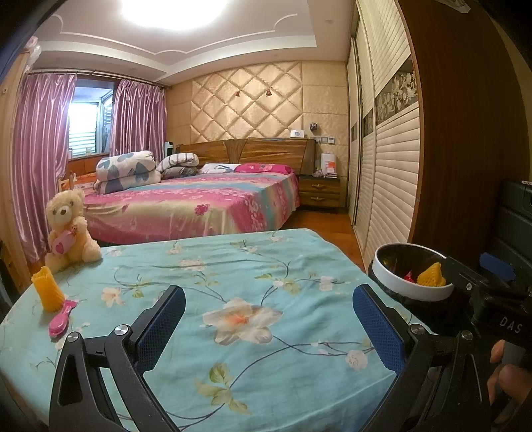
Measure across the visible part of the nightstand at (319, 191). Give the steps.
Physical size: about 33.9 cm
Edge pixels: (318, 206), (320, 177)
Size in pixels = sqrt((320 - 318)^2 + (206 - 177)^2) = 29 px
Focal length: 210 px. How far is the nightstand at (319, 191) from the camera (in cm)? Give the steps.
Distance from the camera = focal length * physical size / size in pixels = 210 * 33.9 / 29 = 245.5 cm
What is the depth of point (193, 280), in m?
0.367
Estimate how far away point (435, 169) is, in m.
0.442
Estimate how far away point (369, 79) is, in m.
1.103
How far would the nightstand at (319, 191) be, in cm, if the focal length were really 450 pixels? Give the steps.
Distance from the camera = focal length * physical size / size in pixels = 450 * 33.9 / 29 = 526.0 cm
